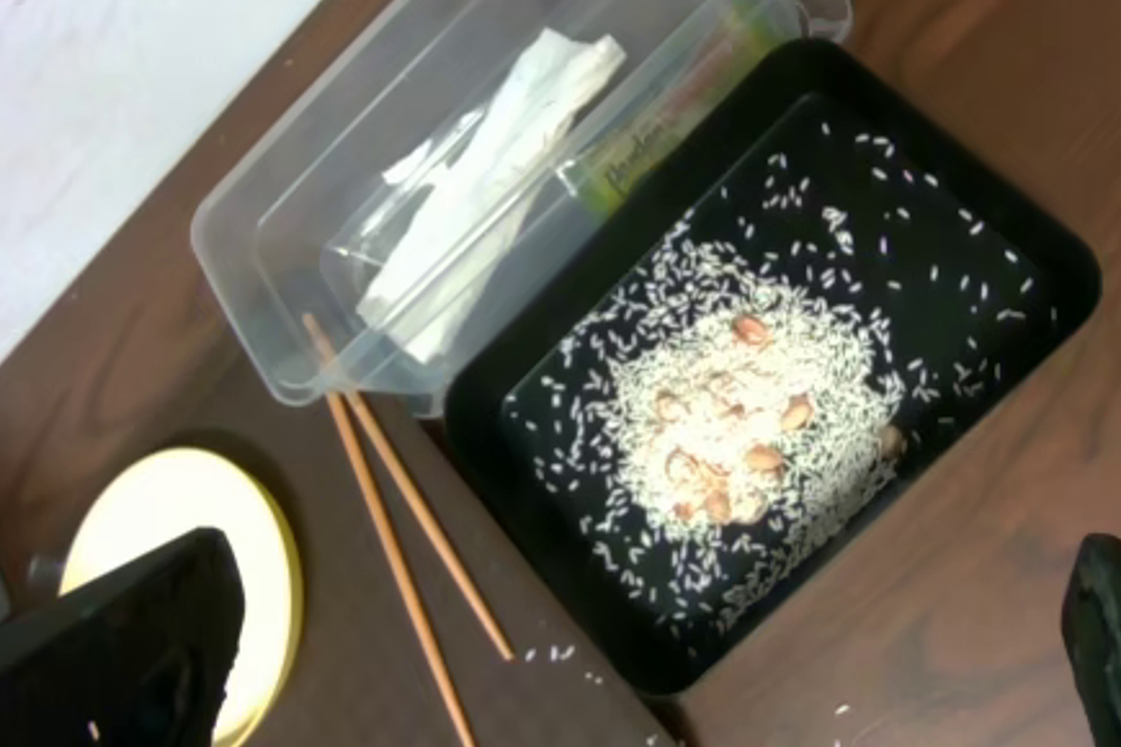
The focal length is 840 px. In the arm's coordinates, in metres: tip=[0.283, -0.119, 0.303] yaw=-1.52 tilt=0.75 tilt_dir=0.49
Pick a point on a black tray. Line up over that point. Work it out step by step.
Black tray: at (1037, 227)
Going straight down, the gripper lands at: (897, 527)
Offset right in the picture ≈ 0.069 m
Offset up in the picture ≈ 0.129 m
Picture right, in the arm's axes = (cos(yaw), sin(yaw)) = (cos(-1.52), sin(-1.52)) = (0.051, -0.999)
Picture up, in the arm's axes = (-sin(yaw), cos(yaw)) = (0.999, 0.051)
Move = offset right × picture right + offset up × picture up = 0.069 × (0.051, -0.999) + 0.129 × (0.999, 0.051) = (0.132, -0.062) m
Target = tip + move = (0.283, -0.119) + (0.132, -0.062) = (0.415, -0.181) m
Length of the move = √(0.132² + (-0.062)²) = 0.146 m
Lined up to begin with (within 0.02 m)? 0.146 ≥ 0.02, so no
